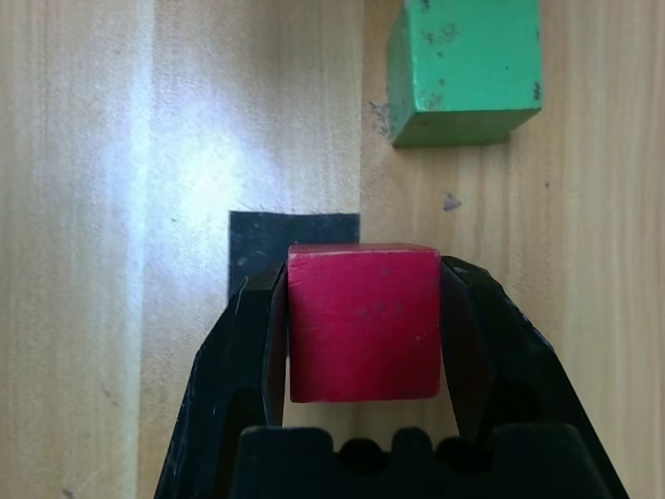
Prompt: Is it more than 7 inches from the camera to the red block?
Response: No.

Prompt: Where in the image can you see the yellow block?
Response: No yellow block in view.

Prompt: Measure how far pixel (353, 167) and pixel (2, 443) are from each other.
Response: 6.2 inches.

